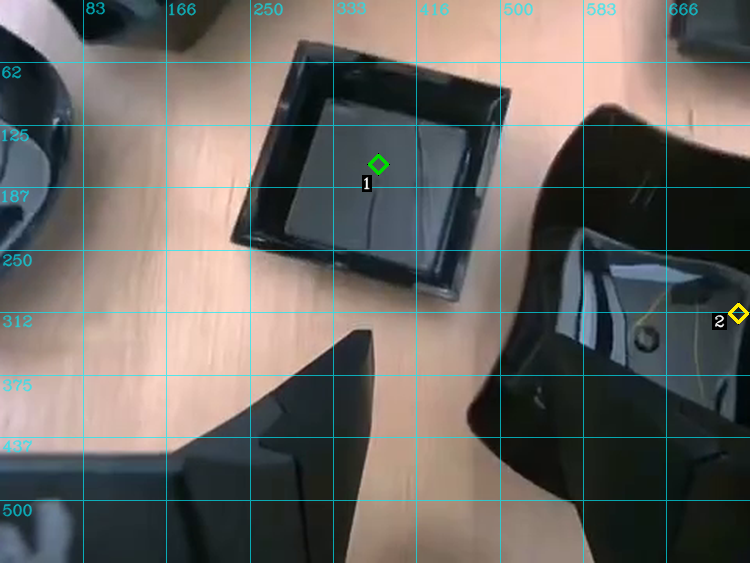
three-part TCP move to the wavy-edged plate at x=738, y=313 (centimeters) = right by 7.8 / up by 0.0 / forward by 2.8
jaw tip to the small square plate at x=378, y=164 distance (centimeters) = 7.0
